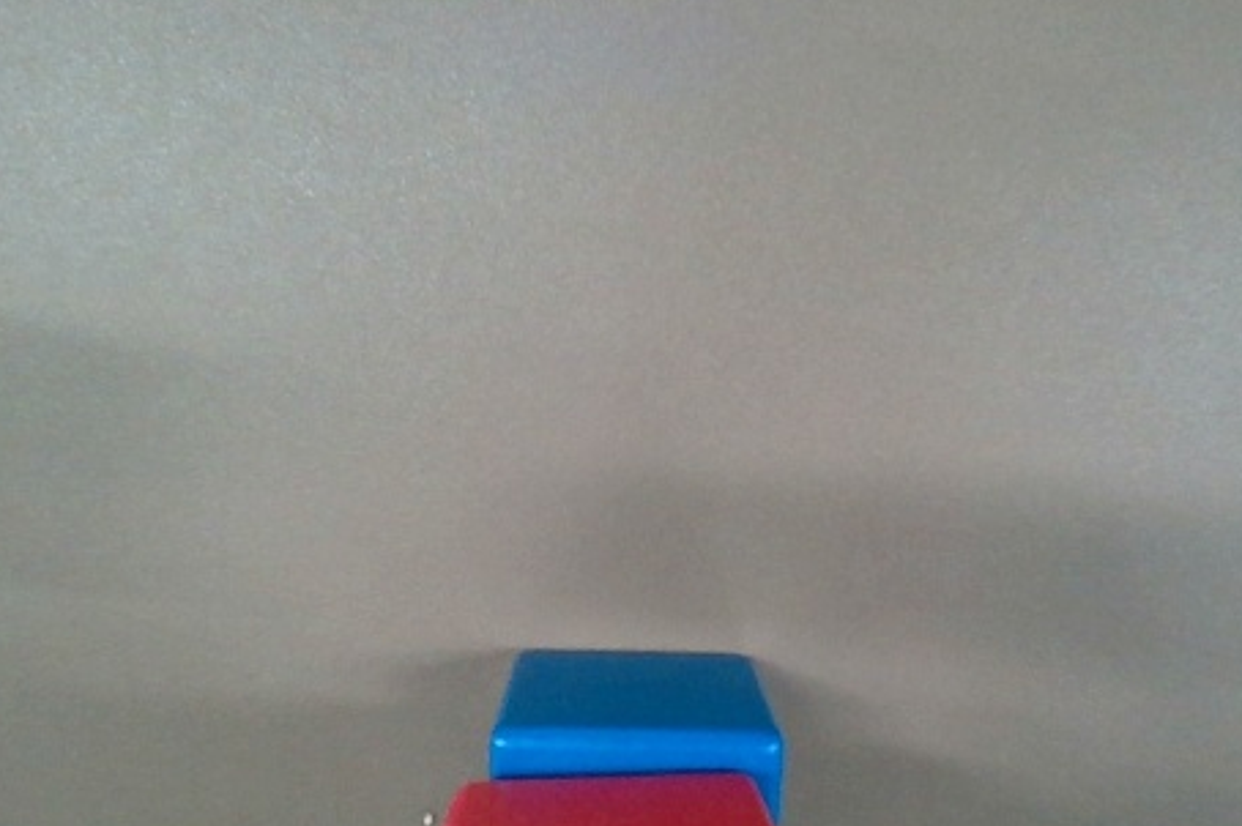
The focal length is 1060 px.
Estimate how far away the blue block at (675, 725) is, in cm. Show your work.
Physical span ≈ 5.0 cm
Edge pixels: (505, 700), (783, 741)
Span in pixels = √((783 − 505)² + (741 − 700)²) = 281 px
Depth = focal length × physical span ÷ span in pixels = 1060 × 5.0 ÷ 281 = 18.9 cm
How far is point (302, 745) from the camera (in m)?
0.220
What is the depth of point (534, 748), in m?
0.173
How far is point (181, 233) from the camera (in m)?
0.200
